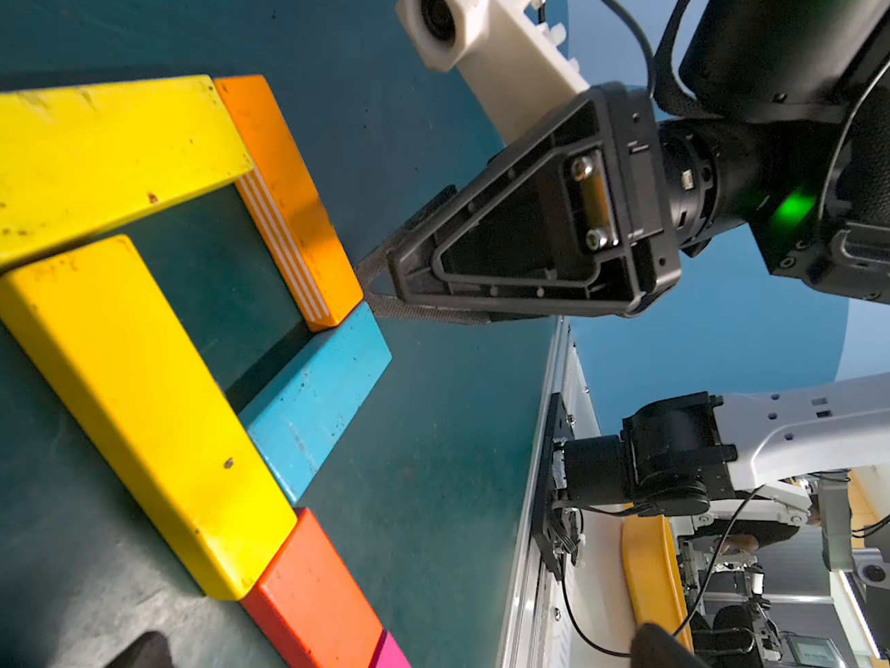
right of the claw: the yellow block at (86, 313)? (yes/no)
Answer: No.
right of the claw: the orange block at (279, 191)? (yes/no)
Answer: No.
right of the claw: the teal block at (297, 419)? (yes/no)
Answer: No.
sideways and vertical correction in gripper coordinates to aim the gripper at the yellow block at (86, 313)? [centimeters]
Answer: Move 7.0 centimeters left and 5.1 centimeters up.
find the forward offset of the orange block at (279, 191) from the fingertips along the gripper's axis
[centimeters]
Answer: Something like 10.9 centimeters.
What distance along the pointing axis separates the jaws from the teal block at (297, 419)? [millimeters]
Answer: Around 67 millimeters to go.
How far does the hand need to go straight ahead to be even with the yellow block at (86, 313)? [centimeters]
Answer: 3.4 centimeters forward.
